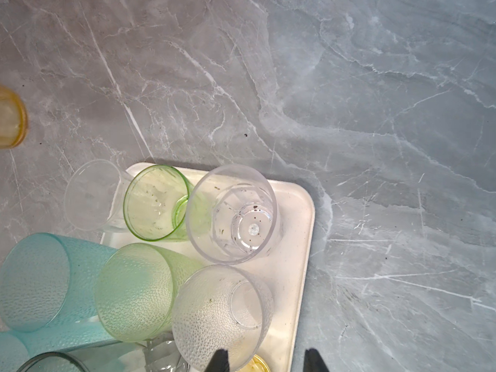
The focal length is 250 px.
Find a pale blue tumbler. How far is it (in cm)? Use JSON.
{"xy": [52, 266], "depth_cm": 21.7}
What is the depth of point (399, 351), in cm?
25.5
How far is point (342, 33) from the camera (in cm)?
33.7
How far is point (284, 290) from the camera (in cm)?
28.5
